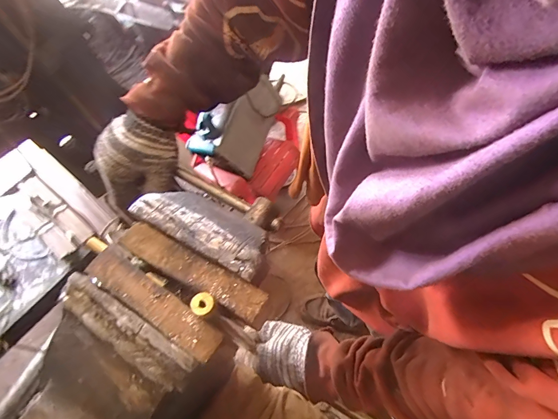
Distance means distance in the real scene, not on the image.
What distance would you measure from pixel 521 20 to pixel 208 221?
0.231 metres

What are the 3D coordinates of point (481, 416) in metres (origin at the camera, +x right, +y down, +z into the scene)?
(0.153, 0.156, 0.253)

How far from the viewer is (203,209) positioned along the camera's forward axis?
0.293 m

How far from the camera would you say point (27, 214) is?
1.013 meters

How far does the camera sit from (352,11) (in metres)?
0.181

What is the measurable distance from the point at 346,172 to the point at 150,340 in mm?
180

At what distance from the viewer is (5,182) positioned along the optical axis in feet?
4.695

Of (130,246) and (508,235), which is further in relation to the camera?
(130,246)

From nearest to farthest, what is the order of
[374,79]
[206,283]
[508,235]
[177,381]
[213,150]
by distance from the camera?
[508,235] → [374,79] → [177,381] → [206,283] → [213,150]

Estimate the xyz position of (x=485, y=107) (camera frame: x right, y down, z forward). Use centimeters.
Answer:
(8.7, -4.3, 14.0)

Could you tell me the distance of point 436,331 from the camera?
0.307 meters

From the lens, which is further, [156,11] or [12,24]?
[156,11]

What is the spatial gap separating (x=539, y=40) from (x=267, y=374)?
0.435 meters

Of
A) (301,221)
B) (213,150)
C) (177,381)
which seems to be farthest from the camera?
(301,221)

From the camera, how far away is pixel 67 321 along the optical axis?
0.258 m

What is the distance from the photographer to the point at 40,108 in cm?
75.1

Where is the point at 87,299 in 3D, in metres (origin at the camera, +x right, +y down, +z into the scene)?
(-0.140, 0.066, 0.255)

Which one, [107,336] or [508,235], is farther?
[107,336]

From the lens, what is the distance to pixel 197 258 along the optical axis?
0.884 ft

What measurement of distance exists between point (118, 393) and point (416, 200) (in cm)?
23.4

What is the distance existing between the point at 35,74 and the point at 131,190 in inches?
18.63

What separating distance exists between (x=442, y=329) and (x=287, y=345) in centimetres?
21.9

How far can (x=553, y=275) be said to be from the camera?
0.177 metres
